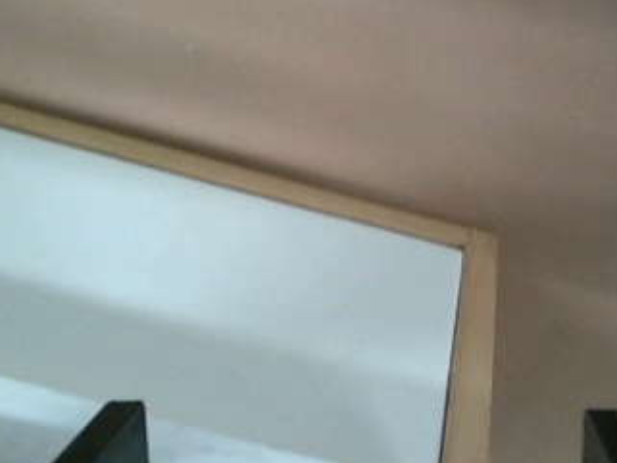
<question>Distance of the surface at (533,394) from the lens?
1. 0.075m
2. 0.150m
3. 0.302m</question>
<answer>3</answer>
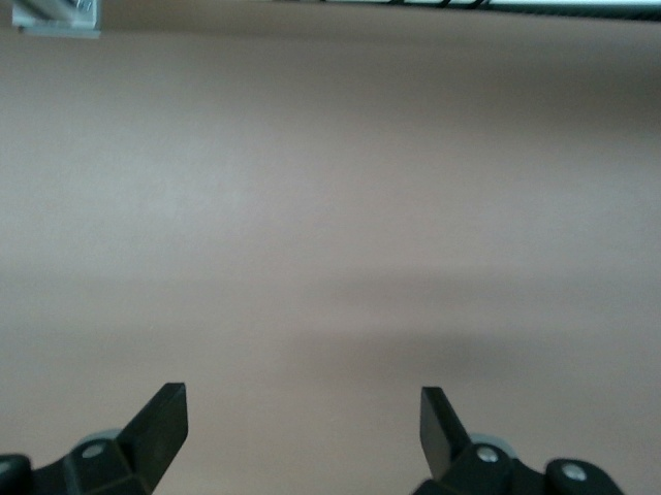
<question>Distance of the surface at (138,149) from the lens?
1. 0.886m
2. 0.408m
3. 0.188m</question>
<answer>2</answer>
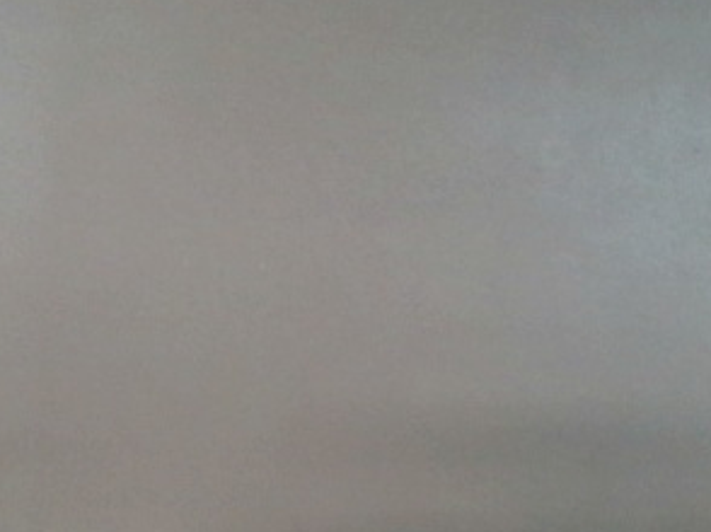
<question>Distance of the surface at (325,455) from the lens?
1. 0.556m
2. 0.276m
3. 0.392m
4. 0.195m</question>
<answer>1</answer>
